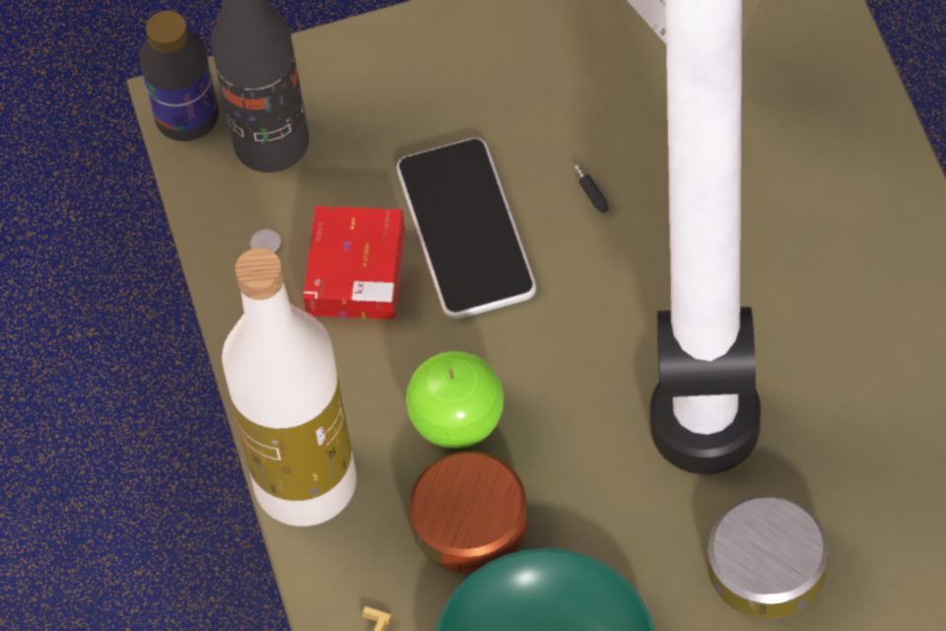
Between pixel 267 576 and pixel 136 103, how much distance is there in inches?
32.81

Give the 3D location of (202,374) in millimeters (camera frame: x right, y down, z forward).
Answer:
(-284, 62, 3390)

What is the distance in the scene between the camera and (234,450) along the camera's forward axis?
10.965 feet

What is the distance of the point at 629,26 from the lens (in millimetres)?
2566

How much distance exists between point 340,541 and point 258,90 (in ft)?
1.14

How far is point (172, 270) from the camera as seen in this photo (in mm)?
3457

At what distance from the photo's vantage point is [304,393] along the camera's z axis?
2.20 m

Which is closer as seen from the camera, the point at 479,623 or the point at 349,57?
the point at 479,623

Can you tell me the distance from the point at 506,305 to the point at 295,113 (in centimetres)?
21.9

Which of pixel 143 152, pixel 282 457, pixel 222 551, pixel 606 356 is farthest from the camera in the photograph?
pixel 143 152

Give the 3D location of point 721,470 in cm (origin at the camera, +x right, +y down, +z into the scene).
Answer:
(18.1, 11.3, 235.4)

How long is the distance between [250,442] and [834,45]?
60.1 centimetres

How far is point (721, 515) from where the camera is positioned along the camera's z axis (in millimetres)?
2307

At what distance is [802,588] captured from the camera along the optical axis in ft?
7.46

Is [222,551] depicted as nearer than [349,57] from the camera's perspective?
No

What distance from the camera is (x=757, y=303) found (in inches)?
95.70

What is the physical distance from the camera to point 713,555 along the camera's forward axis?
228.9cm
